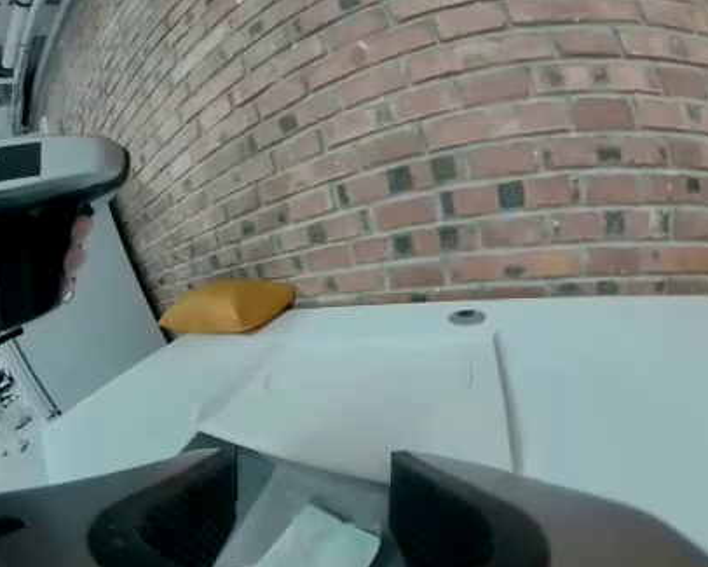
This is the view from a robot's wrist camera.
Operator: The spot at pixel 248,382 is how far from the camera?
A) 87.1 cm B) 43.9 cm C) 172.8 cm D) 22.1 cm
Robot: D)
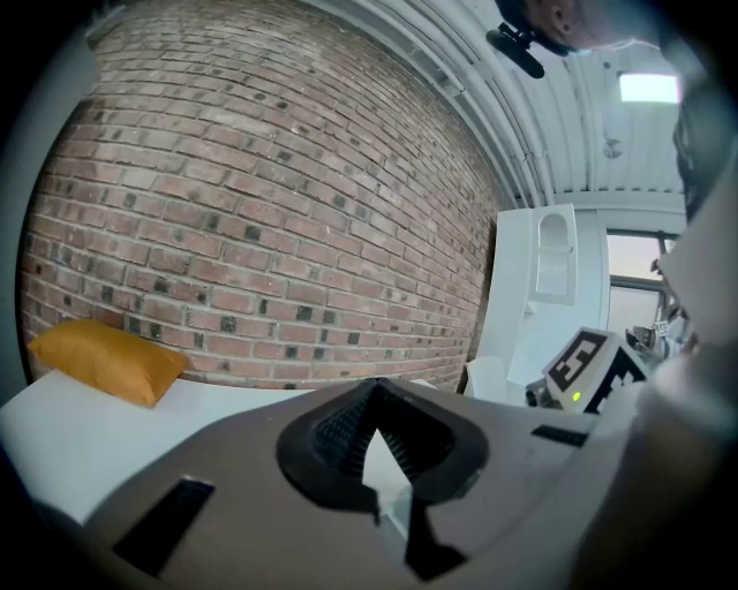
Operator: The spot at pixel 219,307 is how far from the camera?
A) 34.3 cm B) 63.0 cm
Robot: A)
